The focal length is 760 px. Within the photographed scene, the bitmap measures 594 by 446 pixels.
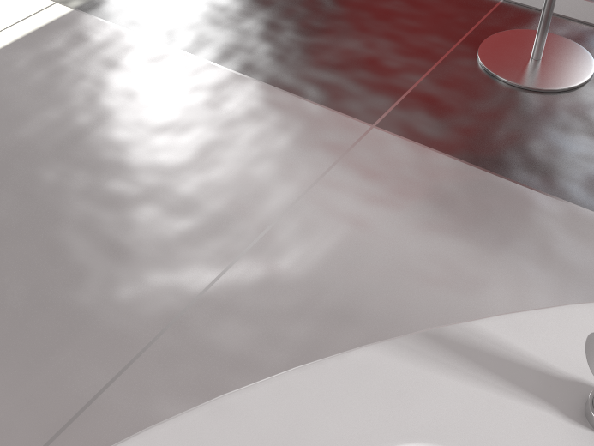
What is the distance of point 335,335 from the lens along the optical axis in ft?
6.11

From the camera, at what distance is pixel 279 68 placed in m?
2.73

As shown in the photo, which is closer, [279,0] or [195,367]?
[195,367]

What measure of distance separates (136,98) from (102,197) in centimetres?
51

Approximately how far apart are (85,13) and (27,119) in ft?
2.39

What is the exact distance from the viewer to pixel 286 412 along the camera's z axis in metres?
0.70

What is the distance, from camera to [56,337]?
72.9 inches

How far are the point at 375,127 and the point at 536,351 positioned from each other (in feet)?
5.86

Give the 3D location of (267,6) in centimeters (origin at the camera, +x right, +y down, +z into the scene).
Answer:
(-12, -89, 307)

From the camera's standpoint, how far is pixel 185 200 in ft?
7.25

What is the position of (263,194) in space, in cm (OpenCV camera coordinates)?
(-10, -8, 223)

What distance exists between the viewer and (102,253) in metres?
2.06

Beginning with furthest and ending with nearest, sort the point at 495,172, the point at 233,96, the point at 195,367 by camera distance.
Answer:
the point at 233,96 → the point at 495,172 → the point at 195,367

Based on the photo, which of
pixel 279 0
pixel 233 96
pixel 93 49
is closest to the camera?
pixel 233 96

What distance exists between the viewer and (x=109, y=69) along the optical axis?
2716mm

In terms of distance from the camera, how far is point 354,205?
2202 mm

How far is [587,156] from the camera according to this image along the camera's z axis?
2.38m

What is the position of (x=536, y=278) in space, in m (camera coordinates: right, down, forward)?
(0.63, 0.14, 2.00)

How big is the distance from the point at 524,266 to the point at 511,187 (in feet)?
1.05

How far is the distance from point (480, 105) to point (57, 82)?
1.47m

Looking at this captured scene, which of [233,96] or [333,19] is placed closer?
[233,96]

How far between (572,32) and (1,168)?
215 cm

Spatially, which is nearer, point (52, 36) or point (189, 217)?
point (189, 217)
